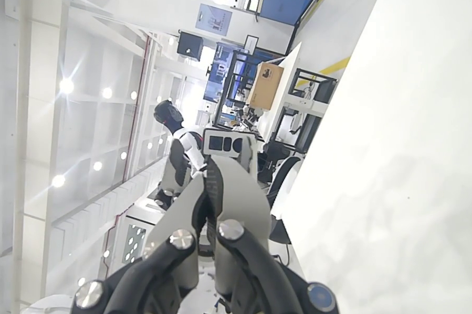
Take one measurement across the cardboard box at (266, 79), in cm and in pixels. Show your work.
Actual span ≈ 32.6 cm
Edge pixels: (258, 107), (271, 63)
Apparent span = √((271 − 258)² + (107 − 63)²) = 46 px
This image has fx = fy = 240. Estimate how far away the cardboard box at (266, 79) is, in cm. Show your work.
Depth = focal length × actual span / apparent span = 240 × 32.6 / 46 = 170.1 cm
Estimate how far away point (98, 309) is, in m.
0.07
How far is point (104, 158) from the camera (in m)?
4.76
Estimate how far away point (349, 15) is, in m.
2.46
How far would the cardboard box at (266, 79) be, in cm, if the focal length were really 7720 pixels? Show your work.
Depth = focal length × actual span / apparent span = 7720 × 32.6 / 46 = 5471.1 cm
